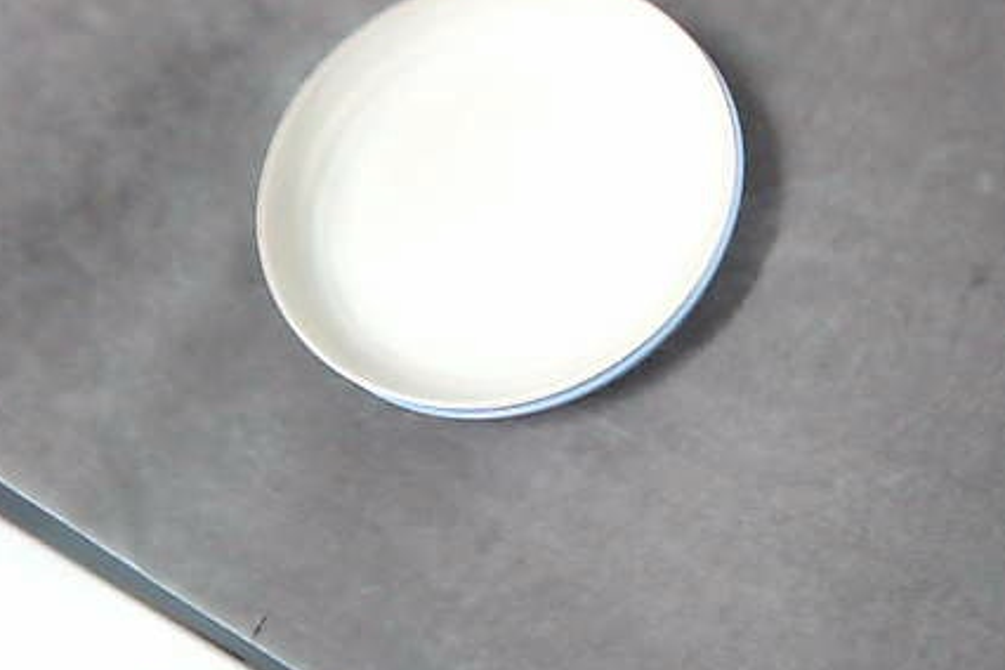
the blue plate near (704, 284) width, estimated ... 20 centimetres
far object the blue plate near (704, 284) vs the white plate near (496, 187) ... The white plate
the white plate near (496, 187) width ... 20 centimetres
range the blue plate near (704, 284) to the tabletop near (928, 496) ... 11 centimetres
